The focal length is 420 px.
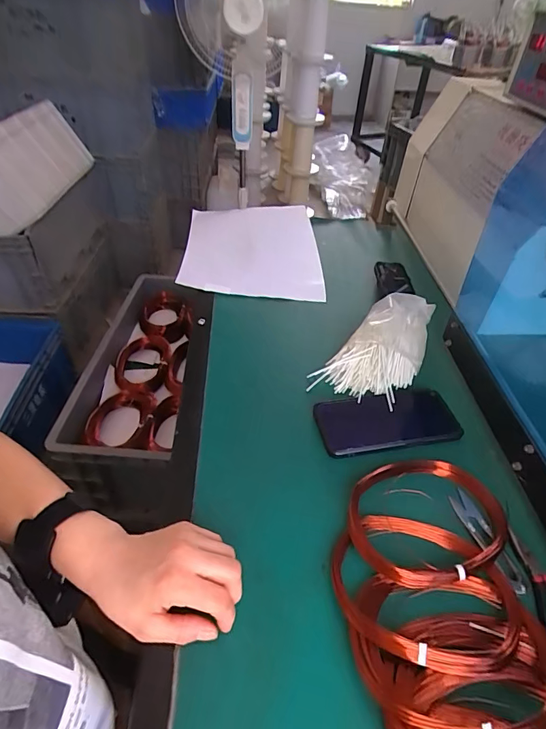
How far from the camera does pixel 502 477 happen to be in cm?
43.4

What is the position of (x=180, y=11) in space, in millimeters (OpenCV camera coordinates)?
(-281, -1066, 1259)

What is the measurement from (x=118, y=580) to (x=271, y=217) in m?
0.769

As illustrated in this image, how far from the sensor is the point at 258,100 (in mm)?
2202

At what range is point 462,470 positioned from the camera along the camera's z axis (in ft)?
1.471

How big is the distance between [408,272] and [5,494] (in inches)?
25.85

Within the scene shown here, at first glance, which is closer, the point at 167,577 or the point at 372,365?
the point at 167,577

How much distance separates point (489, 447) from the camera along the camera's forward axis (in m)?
0.459

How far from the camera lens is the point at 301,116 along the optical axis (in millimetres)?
2268

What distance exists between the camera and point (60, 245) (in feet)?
4.838

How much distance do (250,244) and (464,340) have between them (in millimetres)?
456

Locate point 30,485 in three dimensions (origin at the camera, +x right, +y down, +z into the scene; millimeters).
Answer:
(-210, 105, 360)

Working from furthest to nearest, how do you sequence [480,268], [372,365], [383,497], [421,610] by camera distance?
[480,268] > [372,365] > [383,497] > [421,610]

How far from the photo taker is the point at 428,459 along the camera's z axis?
1.497 feet

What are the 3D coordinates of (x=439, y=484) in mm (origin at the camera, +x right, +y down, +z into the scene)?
(175, 127, 439)

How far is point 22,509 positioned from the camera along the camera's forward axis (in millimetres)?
347

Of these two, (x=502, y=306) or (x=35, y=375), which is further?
(x=35, y=375)

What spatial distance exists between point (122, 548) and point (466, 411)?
16.24 inches

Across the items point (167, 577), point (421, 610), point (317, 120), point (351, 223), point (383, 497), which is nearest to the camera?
point (167, 577)

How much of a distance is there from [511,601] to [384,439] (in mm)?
182

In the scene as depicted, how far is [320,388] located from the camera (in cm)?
54.9

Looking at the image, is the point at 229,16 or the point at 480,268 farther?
the point at 229,16

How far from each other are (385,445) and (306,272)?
36.9 centimetres
